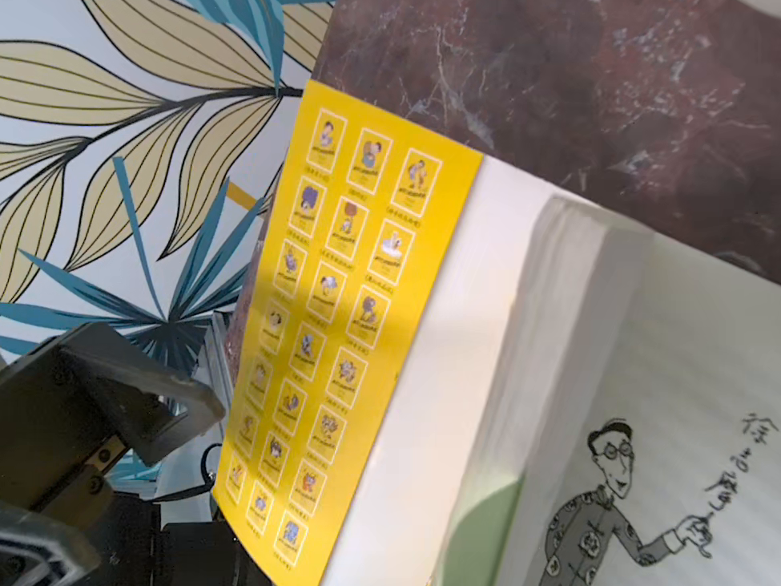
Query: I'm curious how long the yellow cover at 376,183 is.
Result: 7.2 inches
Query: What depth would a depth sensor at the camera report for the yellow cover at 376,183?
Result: 8.9 inches
